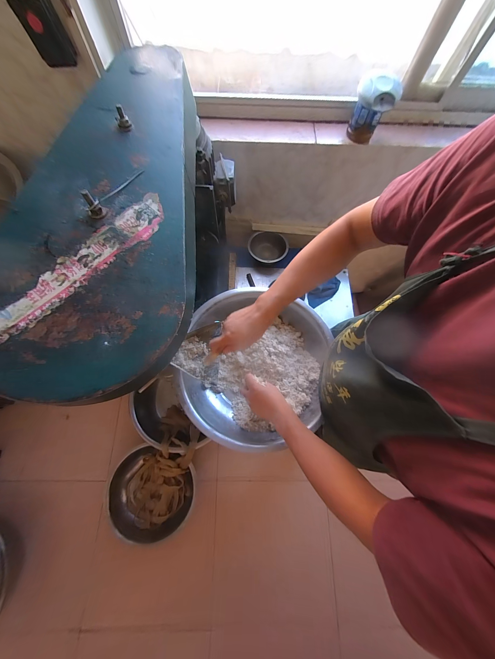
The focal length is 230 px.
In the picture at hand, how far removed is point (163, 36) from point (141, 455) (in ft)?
5.596

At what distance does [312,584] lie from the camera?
1131mm

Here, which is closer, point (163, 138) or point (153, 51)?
point (163, 138)

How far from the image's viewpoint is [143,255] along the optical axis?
0.343 meters

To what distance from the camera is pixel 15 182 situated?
31.67 inches

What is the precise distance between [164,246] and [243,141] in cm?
62.9

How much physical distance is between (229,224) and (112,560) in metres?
1.645

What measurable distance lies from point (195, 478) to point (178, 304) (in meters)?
1.212

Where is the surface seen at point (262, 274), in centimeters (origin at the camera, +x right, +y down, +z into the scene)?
(6.9, -26.1, 107.9)

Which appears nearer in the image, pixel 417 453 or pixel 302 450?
pixel 417 453

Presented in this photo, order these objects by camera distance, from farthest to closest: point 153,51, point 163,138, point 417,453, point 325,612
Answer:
point 325,612 → point 153,51 → point 163,138 → point 417,453

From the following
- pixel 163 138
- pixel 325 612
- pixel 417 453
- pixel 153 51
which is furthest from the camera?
pixel 325 612

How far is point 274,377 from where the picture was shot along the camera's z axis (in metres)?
0.679

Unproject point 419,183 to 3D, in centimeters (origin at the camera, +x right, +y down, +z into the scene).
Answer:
(21.4, -18.1, 28.5)

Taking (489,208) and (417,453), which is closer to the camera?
(489,208)

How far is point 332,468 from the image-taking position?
1.246 feet

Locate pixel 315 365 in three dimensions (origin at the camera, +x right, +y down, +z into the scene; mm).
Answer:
(206, 109, 688)

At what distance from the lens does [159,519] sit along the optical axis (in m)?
1.104

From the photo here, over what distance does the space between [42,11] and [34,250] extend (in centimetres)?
61.0

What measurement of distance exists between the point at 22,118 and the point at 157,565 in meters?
1.817

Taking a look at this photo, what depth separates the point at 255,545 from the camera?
1.185 meters

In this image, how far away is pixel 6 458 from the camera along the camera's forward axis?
3.948ft

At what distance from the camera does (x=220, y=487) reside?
3.986 feet
